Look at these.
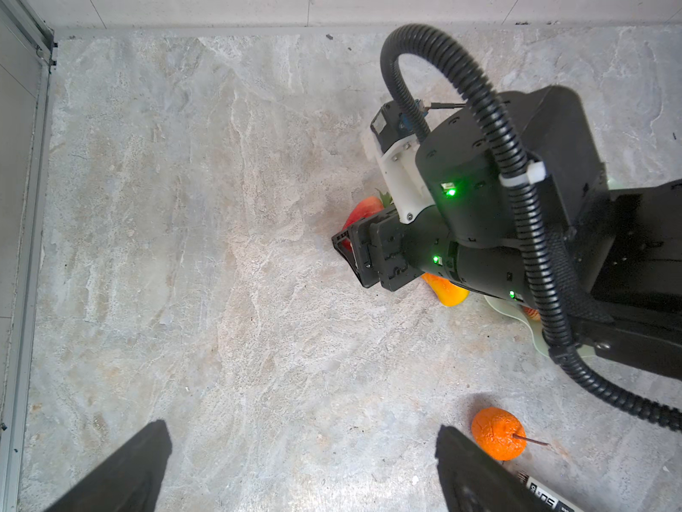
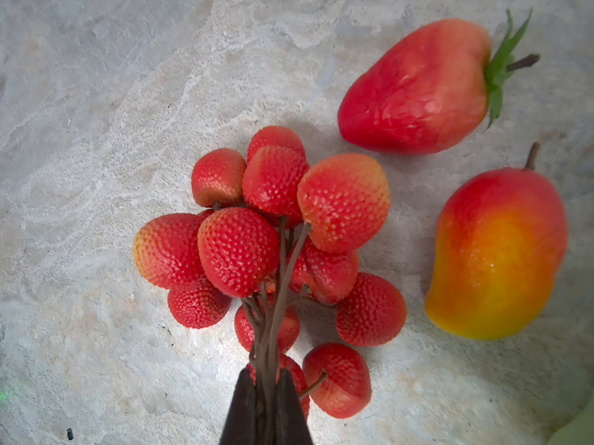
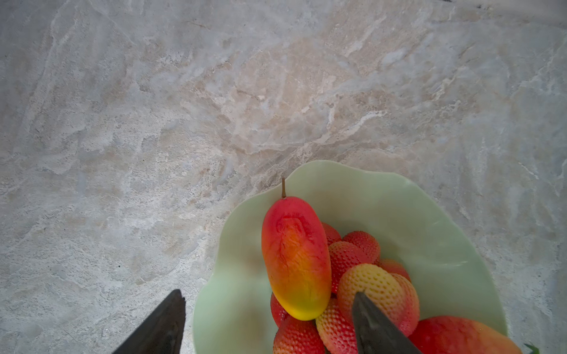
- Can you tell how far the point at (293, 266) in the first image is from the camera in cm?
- 34.2 cm.
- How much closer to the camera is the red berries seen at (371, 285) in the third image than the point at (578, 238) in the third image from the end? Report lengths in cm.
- 3.6 cm.
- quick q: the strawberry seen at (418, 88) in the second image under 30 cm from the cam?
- Yes.
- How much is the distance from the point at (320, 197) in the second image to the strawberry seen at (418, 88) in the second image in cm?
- 7.7 cm.
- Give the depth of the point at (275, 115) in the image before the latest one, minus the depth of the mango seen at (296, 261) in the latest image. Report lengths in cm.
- 6.3 cm.
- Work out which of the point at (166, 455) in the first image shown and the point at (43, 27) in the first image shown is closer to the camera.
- The point at (166, 455) in the first image shown.
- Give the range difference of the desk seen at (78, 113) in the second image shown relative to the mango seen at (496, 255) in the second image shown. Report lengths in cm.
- 9.1 cm.
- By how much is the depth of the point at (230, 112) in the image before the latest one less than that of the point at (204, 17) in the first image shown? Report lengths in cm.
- 19.9 cm.
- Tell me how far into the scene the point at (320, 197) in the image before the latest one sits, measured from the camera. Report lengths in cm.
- 10.4 cm.
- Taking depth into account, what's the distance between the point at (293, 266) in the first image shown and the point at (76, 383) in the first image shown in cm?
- 25.9 cm.
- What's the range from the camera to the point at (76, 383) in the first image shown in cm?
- 27.1 cm.
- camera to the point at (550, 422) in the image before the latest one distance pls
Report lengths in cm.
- 14.8 cm.
